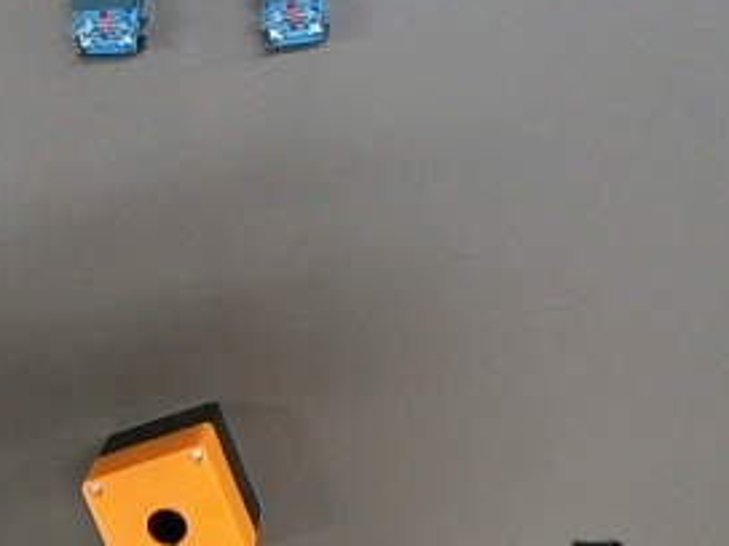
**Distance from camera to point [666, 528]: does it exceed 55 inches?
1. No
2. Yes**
1

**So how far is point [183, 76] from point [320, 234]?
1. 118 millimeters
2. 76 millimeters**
1

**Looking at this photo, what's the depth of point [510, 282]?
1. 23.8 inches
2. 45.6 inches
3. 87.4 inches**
1

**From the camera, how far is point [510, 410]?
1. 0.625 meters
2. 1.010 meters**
1

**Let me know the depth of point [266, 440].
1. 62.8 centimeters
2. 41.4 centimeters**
1

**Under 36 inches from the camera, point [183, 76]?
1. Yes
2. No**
1

